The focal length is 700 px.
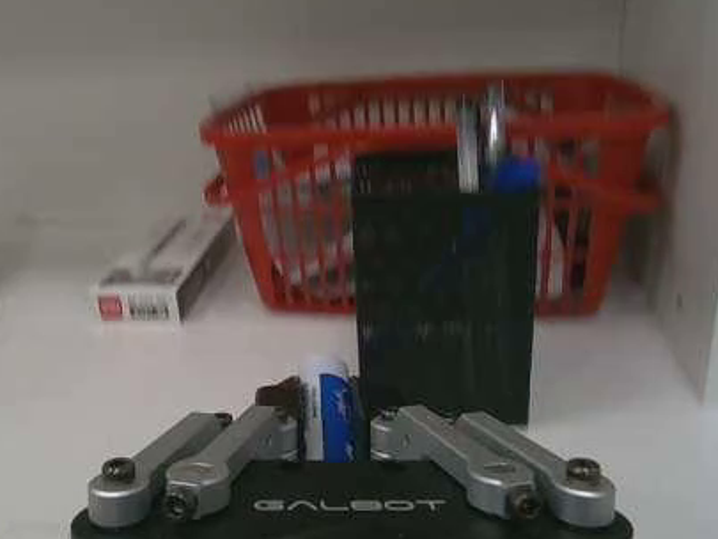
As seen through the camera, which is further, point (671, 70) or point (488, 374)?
point (671, 70)

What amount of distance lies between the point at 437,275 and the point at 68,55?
0.42 m

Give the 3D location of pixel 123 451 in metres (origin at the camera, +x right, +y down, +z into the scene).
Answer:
(-0.104, 0.080, 0.301)

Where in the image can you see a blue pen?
(328, 419)

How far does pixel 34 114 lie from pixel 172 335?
0.29 metres

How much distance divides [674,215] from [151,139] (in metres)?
0.39

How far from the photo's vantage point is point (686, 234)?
1.124 feet

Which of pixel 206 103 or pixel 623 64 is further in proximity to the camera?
pixel 206 103

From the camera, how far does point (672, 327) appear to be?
364mm

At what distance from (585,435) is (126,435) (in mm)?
201

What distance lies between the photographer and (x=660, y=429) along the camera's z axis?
12.10 inches

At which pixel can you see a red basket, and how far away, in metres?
(421,137), 0.334 metres

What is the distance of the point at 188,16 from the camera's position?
51.7 centimetres

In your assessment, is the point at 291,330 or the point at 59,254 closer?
the point at 291,330

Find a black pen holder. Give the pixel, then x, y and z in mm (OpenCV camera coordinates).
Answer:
(442, 286), at (32, 7, 282)

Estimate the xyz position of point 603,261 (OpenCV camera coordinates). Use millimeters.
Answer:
(127, -5, 378)

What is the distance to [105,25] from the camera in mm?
529

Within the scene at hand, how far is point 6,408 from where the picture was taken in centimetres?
33.4

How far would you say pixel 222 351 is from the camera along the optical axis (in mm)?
380

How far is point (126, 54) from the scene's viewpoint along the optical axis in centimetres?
53.5
